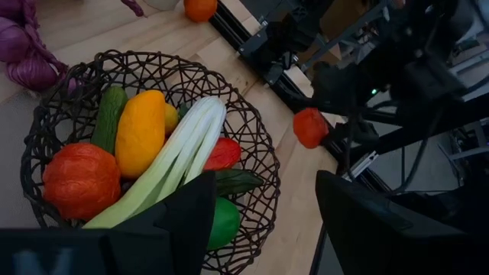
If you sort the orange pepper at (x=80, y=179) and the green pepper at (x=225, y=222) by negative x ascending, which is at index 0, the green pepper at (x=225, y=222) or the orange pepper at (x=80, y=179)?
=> the green pepper
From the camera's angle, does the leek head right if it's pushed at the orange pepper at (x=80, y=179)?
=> no
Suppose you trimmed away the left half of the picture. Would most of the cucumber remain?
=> no
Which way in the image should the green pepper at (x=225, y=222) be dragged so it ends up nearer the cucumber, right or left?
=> left
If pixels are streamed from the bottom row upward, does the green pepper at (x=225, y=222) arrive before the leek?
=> yes
